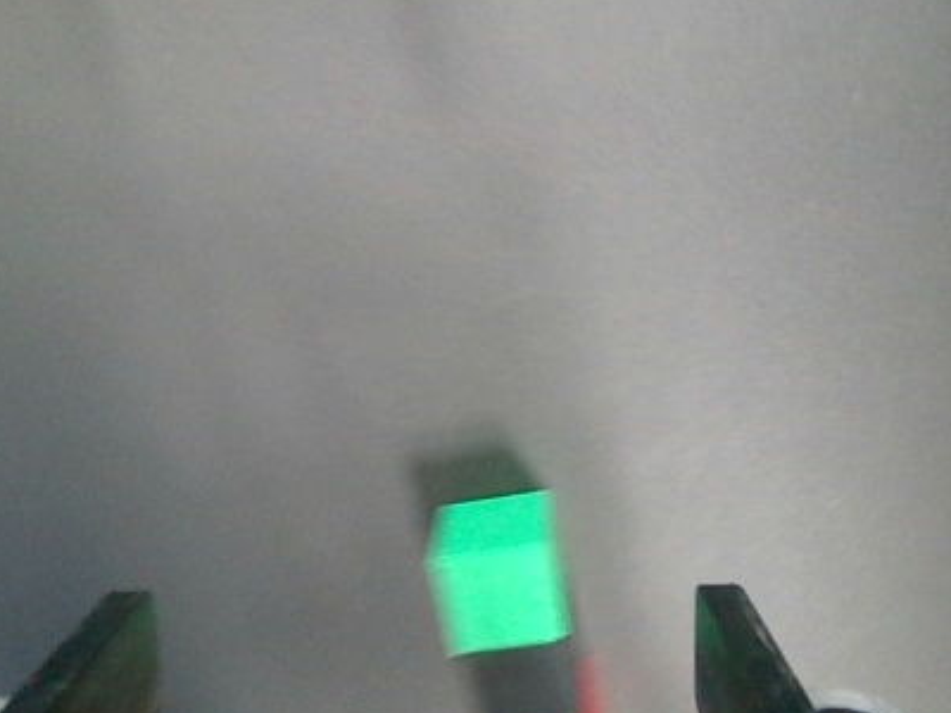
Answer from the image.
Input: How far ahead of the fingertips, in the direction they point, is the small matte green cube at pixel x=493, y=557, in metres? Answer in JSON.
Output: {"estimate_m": 0.114}
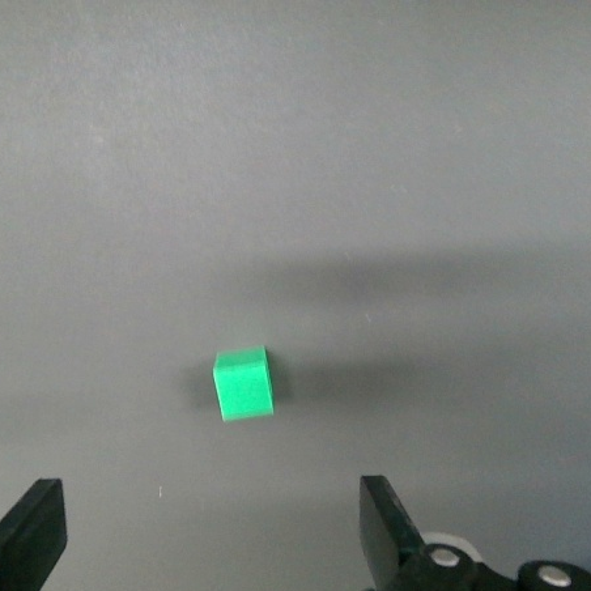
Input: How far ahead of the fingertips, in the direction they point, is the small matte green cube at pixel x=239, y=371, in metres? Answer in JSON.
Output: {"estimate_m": 0.175}
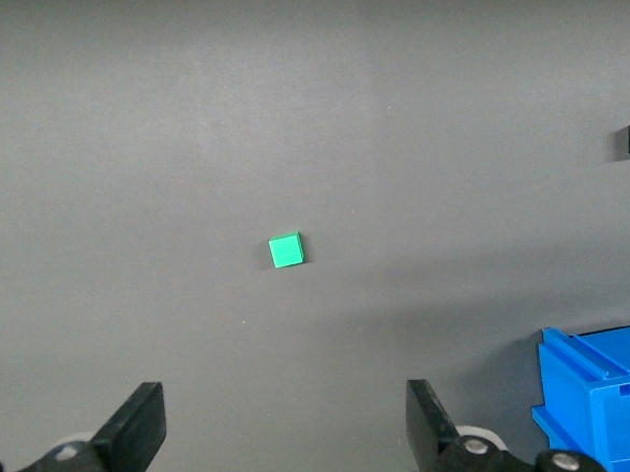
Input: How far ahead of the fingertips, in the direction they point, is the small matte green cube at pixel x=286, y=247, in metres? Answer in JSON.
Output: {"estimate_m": 0.362}
